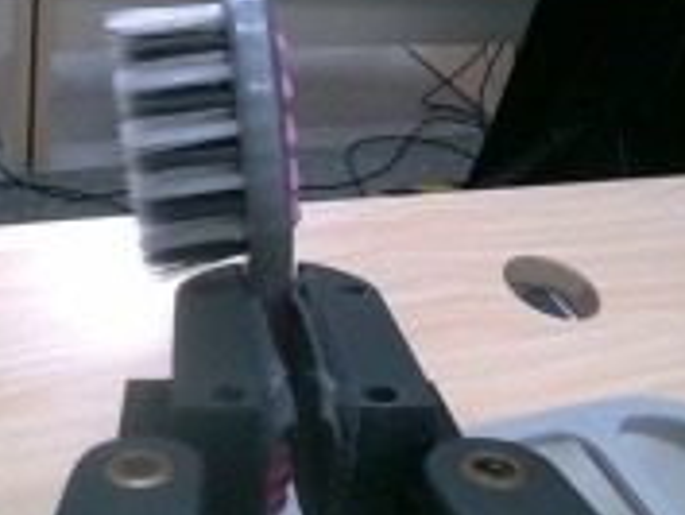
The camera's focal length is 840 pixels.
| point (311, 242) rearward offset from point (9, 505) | 16.6 centimetres. |
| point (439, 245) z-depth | 45.7 centimetres. |
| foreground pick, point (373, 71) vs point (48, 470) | Point (48, 470). |
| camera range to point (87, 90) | 159.8 centimetres. |
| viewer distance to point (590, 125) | 154.7 centimetres. |
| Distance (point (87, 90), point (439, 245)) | 130.6 centimetres. |
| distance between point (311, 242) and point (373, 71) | 175.4 centimetres. |
